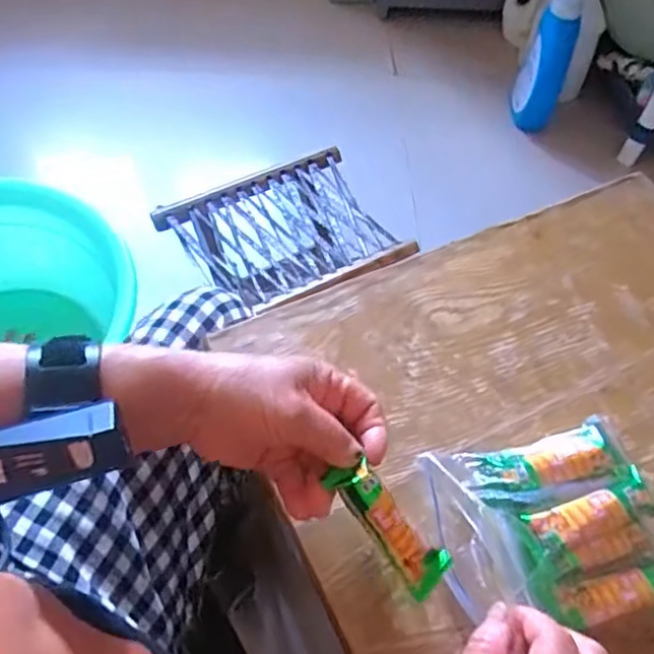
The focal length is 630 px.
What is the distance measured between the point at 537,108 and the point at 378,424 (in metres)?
1.201

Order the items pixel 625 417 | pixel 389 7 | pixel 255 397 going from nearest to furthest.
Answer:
pixel 255 397
pixel 625 417
pixel 389 7

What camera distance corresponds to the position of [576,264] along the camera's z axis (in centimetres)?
52.5

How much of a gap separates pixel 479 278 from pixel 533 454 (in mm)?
161

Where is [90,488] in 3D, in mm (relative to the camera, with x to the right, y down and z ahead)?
(-165, 113, 448)

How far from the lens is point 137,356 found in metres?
0.343

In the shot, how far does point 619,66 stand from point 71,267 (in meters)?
1.180

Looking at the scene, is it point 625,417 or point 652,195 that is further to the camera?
point 652,195

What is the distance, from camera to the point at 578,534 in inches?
14.71

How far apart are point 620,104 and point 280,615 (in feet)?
3.892

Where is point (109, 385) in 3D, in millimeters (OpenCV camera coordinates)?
(-113, 30, 332)

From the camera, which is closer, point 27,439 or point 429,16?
point 27,439

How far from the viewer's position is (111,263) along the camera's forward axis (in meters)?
1.107

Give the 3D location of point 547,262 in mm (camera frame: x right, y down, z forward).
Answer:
(185, -54, 526)

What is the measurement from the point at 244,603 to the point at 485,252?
0.564m

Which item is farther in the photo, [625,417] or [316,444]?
[625,417]

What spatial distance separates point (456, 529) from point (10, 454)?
0.263 meters

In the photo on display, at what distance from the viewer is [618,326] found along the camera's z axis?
49.4 centimetres

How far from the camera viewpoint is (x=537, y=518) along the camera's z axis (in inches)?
14.82

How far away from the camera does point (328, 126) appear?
1824mm

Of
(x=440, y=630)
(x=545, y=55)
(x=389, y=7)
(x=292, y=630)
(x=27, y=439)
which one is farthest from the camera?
(x=389, y=7)

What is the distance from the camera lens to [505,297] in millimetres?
505

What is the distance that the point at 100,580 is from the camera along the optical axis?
1.440ft
